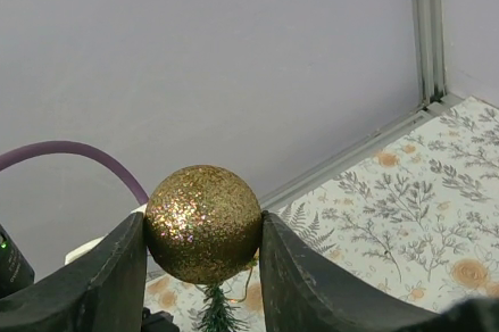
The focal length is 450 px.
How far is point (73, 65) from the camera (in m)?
0.57
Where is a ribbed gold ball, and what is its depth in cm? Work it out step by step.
Location: (202, 231)
Edge pixels: (202, 165), (202, 284)
Size in the image = 284 − 165 = 119 px
Real size ≈ 3.7 cm
Distance = focal length × real size ÷ size in the image = 450 × 3.7 ÷ 119 = 14.0 cm
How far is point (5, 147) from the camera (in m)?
0.59
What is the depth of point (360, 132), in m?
0.80
